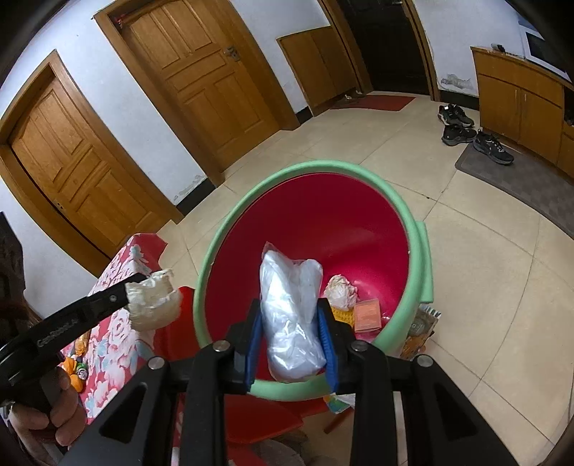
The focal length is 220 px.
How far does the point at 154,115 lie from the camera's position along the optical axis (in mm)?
1154

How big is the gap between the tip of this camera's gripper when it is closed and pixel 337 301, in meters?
0.248

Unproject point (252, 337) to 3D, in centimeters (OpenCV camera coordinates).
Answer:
(-1.5, 3.7, 8.5)

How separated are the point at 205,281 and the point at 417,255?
0.225 meters

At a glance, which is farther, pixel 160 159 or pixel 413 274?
pixel 160 159

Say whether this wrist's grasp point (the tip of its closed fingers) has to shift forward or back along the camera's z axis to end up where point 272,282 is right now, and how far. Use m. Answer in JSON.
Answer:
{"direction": "back", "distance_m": 0.018}

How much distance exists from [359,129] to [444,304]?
4.385ft

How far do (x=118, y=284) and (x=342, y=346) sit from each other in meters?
0.160

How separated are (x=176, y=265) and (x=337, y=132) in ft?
4.856

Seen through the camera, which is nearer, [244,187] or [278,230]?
[278,230]

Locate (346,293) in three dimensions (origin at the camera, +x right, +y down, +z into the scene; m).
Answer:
(0.098, 0.074, 0.358)

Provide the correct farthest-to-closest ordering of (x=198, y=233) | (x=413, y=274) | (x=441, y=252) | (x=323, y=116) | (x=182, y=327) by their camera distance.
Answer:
(x=323, y=116)
(x=198, y=233)
(x=441, y=252)
(x=182, y=327)
(x=413, y=274)

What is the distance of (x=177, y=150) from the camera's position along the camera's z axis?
54.91 inches

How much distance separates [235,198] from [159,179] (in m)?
0.649

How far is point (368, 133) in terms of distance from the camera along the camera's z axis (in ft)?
4.266

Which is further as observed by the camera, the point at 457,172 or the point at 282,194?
the point at 457,172

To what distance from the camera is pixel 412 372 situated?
62 millimetres

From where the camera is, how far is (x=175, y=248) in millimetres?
1433

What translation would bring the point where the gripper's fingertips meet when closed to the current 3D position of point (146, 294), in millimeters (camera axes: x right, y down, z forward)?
(-104, -3, 5)

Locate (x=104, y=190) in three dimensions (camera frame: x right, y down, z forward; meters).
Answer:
(-1.546, -0.497, 1.333)

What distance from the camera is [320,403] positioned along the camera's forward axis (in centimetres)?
32.0

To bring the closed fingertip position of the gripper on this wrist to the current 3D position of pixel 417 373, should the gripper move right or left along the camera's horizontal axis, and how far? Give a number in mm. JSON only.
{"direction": "right", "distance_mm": 44}

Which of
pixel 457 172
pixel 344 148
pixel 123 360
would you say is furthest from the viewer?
pixel 344 148

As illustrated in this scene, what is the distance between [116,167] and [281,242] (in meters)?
1.787

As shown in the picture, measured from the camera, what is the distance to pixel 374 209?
0.228 m

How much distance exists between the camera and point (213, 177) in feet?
5.478

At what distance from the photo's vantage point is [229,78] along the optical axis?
1454 millimetres
